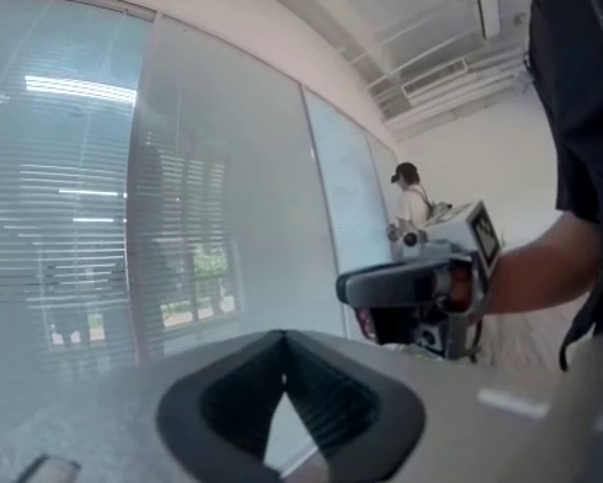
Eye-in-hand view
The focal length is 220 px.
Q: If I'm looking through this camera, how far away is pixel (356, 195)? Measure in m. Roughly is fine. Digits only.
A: 1.58
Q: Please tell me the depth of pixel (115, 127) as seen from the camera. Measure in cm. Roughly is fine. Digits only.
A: 50
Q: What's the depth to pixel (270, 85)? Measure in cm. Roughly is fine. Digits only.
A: 109
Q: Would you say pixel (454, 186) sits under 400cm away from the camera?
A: Yep
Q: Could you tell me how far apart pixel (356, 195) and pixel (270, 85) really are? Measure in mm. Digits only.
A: 946
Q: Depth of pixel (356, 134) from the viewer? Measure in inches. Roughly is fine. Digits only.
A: 73
